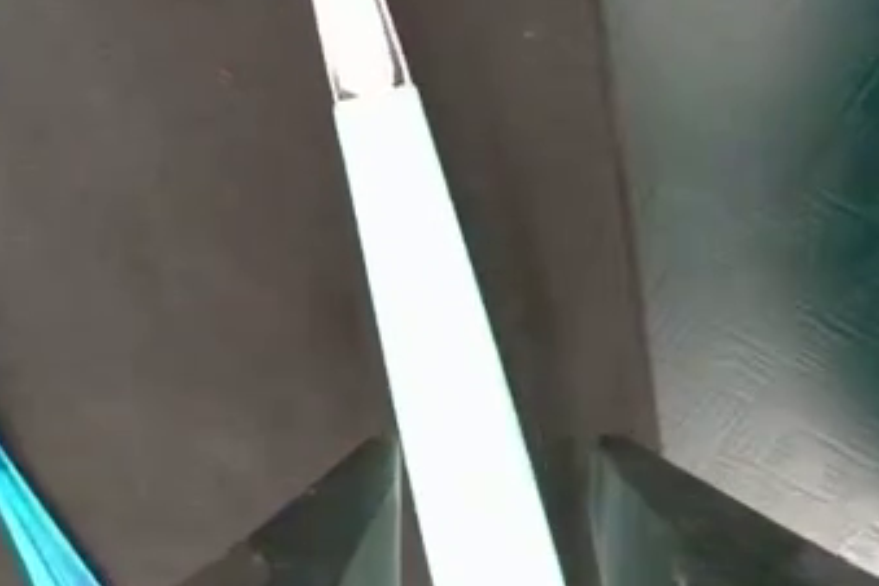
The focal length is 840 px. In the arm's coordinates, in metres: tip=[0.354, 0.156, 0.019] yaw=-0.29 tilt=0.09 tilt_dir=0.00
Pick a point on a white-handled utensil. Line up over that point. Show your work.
White-handled utensil: at (436, 377)
Going straight down, the gripper lands at: (491, 434)
Offset right in the image ≈ -0.008 m
Offset up in the image ≈ 0.009 m
Image right, in the arm's axes = (cos(yaw), sin(yaw)) = (cos(-0.29), sin(-0.29)) = (0.958, -0.286)
Image up, in the arm's axes = (-sin(yaw), cos(yaw)) = (0.286, 0.958)
Move = offset right · image right + offset up · image up = -0.008 · (0.958, -0.286) + 0.009 · (0.286, 0.958) = (-0.005, 0.011) m
Goal = tip + move = (0.354, 0.156) + (-0.005, 0.011) = (0.349, 0.167) m
Length of the move = √((-0.005)² + 0.011²) = 0.012 m
Lined up before moving (within 0.02 m)? 0.012 < 0.02, so yes
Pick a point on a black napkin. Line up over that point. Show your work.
Black napkin: at (115, 245)
Going straight down, the gripper lands at: (491, 434)
Offset right in the image ≈ -0.052 m
Offset up in the image ≈ 0.027 m
Image right, in the arm's axes = (cos(yaw), sin(yaw)) = (cos(-0.29), sin(-0.29)) = (0.958, -0.286)
Image up, in the arm's axes = (-sin(yaw), cos(yaw)) = (0.286, 0.958)
Move = offset right · image right + offset up · image up = -0.052 · (0.958, -0.286) + 0.027 · (0.286, 0.958) = (-0.042, 0.041) m
Goal = tip + move = (0.354, 0.156) + (-0.042, 0.041) = (0.312, 0.197) m
Length of the move = √((-0.042)² + 0.041²) = 0.059 m
Lined up before moving (within 0.02 m)? 0.059 ≥ 0.02, so no
